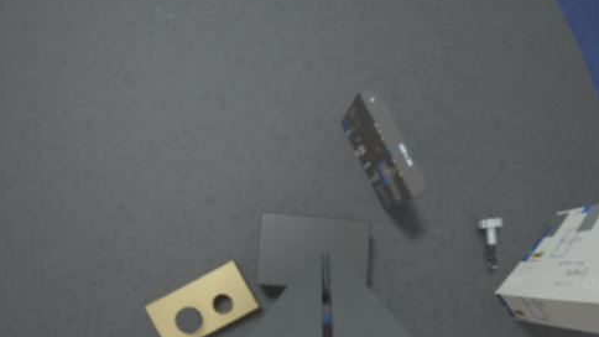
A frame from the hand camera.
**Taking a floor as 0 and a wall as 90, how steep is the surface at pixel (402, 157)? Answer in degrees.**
1 deg

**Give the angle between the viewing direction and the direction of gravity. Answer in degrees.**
14 deg

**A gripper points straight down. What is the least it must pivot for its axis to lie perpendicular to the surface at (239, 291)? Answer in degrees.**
1 deg

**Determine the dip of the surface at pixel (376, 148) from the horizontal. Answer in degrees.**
90 deg

